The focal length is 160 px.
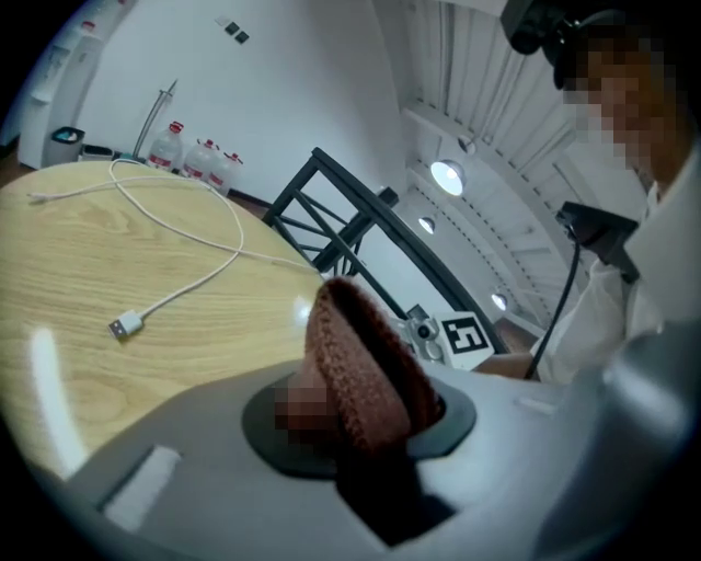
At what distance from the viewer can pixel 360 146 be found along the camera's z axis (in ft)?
7.438

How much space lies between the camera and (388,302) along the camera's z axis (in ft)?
2.013

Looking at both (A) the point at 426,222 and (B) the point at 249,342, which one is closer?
(B) the point at 249,342

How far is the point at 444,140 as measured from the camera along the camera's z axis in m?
2.225

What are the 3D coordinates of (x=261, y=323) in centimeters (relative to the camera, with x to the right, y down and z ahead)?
(-11.2, 6.2, 18.6)

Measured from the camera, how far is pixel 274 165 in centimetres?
173.0

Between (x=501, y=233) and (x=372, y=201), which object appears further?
(x=501, y=233)

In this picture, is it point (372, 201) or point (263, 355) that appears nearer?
point (263, 355)

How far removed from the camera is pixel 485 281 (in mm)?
3648

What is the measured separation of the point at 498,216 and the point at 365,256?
303.0cm

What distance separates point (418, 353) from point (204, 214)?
387 millimetres

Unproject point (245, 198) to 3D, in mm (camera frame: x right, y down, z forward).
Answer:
(-1371, -965, 1824)

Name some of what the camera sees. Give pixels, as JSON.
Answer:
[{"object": "cloth", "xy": [356, 352]}]

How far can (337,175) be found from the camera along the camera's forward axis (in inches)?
24.50

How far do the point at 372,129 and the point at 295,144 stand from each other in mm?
1289

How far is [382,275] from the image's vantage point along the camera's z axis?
12.675ft

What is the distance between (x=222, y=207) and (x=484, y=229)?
173.69 inches

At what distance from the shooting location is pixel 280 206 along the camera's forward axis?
735 mm
